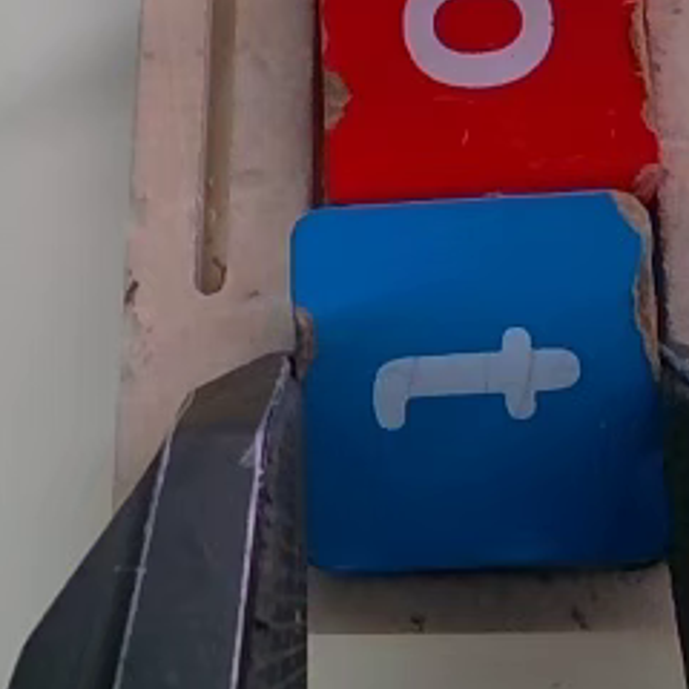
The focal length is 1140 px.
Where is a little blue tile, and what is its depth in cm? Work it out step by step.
Location: (475, 345)
Edges: (468, 203), (490, 567)
Span in the image = sqrt((490 - 468)^2 + (567 - 203)^2) = 365 px
Actual span ≈ 3.2 cm
Depth = focal length * actual span / span in the image = 1140 * 3.2 / 365 = 10.0 cm
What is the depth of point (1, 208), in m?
0.123
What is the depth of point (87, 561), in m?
0.068
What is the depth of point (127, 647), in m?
0.063
